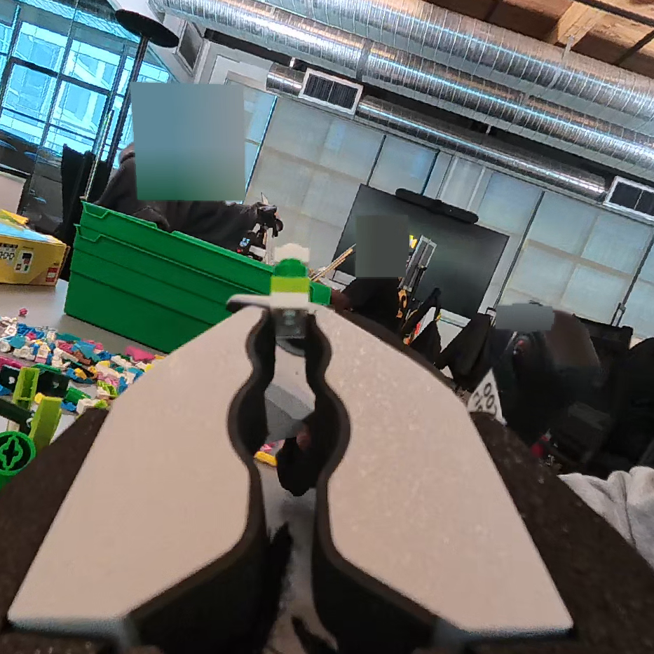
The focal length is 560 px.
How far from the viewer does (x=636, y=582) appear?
0.228 ft

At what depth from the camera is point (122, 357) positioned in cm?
51.6

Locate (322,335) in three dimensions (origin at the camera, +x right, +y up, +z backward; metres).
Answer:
(-0.002, -0.002, -0.116)

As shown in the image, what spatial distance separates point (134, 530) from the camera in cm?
7.1

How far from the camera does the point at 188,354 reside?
0.107 metres

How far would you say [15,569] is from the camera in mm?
64

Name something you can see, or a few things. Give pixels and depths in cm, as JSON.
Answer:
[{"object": "small brick assembly", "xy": [294, 278], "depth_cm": 12.6}]

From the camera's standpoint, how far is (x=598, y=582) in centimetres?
6.9

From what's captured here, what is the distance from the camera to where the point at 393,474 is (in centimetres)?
8.3

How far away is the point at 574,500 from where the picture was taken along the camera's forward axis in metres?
0.081
